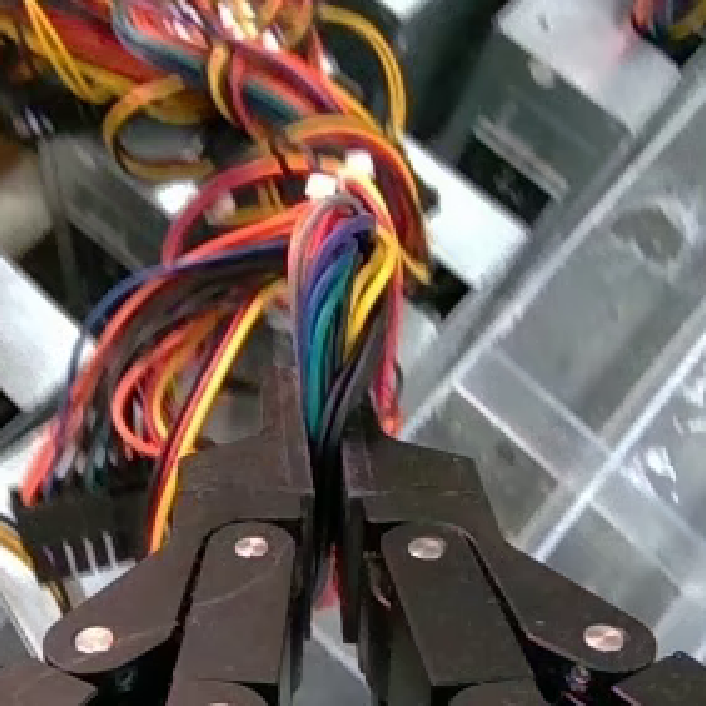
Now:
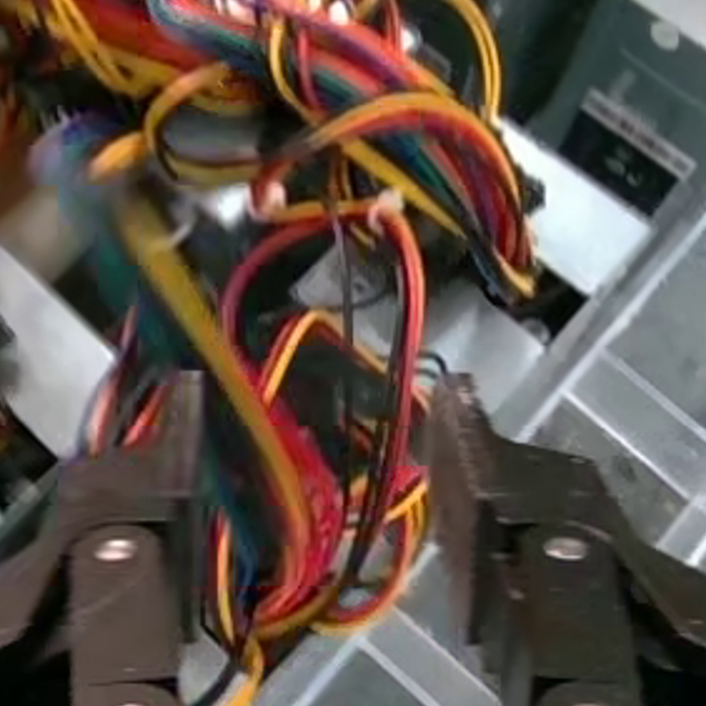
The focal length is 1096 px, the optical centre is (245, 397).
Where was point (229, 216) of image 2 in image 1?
[172, 209]
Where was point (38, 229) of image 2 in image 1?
[0, 213]
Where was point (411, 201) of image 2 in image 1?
[335, 209]
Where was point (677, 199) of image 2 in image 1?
[552, 215]
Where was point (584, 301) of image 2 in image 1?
[469, 292]
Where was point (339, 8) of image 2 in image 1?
[270, 37]
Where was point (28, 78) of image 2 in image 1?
[2, 83]
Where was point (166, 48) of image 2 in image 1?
[126, 64]
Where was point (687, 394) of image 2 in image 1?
[561, 387]
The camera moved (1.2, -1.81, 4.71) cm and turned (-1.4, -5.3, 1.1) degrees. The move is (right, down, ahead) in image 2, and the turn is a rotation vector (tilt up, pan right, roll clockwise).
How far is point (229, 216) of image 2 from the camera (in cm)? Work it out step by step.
In image 1: (172, 209)
Lens distortion: small
Corrected for the turn = (172, 209) rotated by (1.4, 5.3, -1.1) degrees = (270, 182)
Parallax in x = 270 - 229 = 41 px
Pixels from centre = 270 - 245 = 25 px
Depth = (focal length * move right - pixels from centre * move ahead) / parallax = (1096 * 1.2 - 25 * 4.71) / 41 = (1315.2 - 117.75) / 41 = 1197.45 / 41 = 29.2 cm
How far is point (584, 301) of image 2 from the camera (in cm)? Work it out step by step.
In image 1: (469, 292)
Lens distortion: small
Corrected for the turn = (469, 292) rotated by (1.4, 5.3, -1.1) degrees = (575, 257)
Parallax in y = 257 - 301 = -44 px
Pixels from centre = 257 - 397 = -140 px
Depth = (focal length * move down - pixels from centre * move ahead) / parallax = (1096 * (-1.81) - (-140) * 4.71) / (-44) = (-1983.76 - (-659.4)) / (-44) = -1324.36 / (-44) = 30.1 cm
